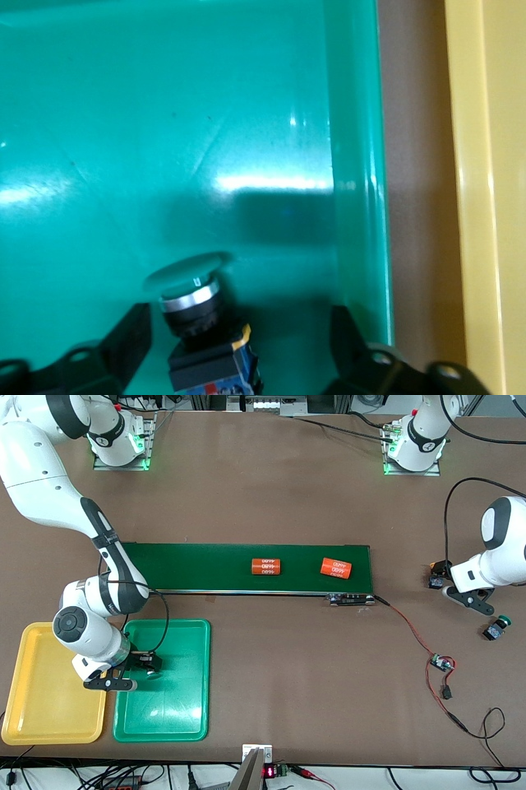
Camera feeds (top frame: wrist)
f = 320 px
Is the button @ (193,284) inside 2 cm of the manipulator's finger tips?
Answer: No.
